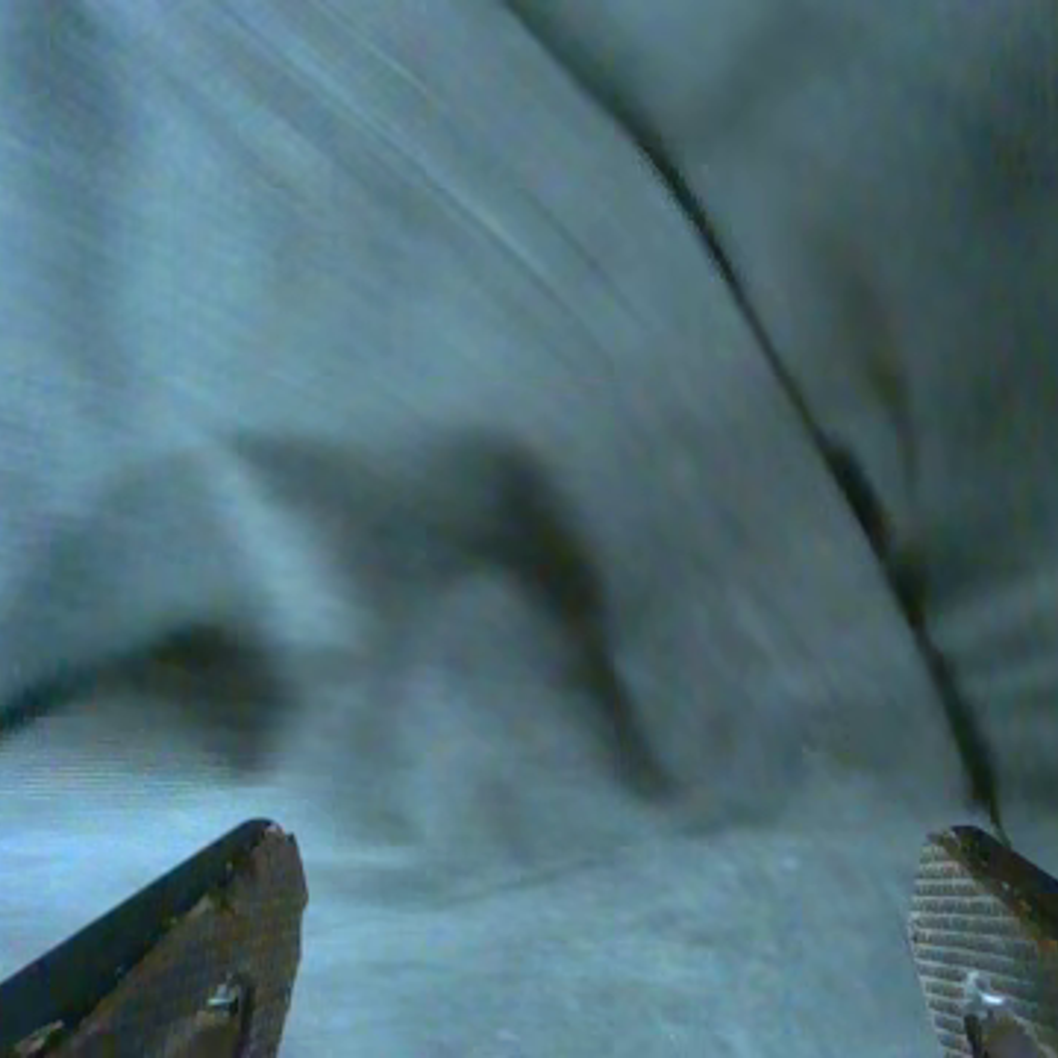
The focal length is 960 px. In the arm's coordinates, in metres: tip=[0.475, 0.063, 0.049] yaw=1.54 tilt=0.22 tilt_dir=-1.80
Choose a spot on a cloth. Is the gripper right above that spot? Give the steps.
Cloth: at (315, 362)
Going straight down, the gripper lands at: (687, 618)
Offset right in the image ≈ -0.059 m
Offset up in the image ≈ 0.035 m
Image right, in the arm's axes = (cos(yaw), sin(yaw)) = (cos(1.54), sin(1.54)) = (0.031, 1.000)
Image up, in the arm's axes = (-sin(yaw), cos(yaw)) = (-1.000, 0.031)
Move = offset right × image right + offset up × image up = -0.059 × (0.031, 1.000) + 0.035 × (-1.000, 0.031) = (-0.037, -0.058) m
Target = tip + move = (0.475, 0.063) + (-0.037, -0.058) = (0.438, 0.005) m
Distance to move = √((-0.037)² + (-0.058)²) = 0.069 m
Lined up (within 0.02 m)? 0.069 ≥ 0.02, so no
